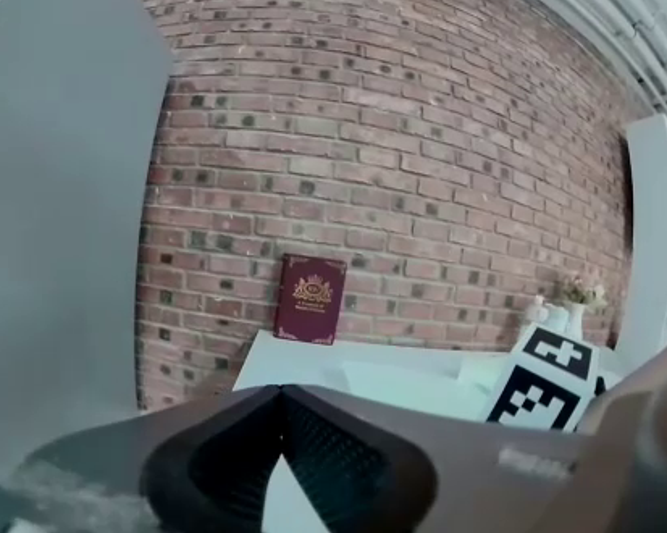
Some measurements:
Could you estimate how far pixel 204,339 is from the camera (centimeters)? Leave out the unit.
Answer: 60.7
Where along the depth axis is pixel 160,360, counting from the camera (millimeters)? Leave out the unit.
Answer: 585
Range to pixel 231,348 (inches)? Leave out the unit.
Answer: 24.6
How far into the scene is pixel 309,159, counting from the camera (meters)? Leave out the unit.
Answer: 0.618
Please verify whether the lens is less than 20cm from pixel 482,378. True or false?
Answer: False.
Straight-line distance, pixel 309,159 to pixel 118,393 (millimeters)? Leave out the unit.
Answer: 814
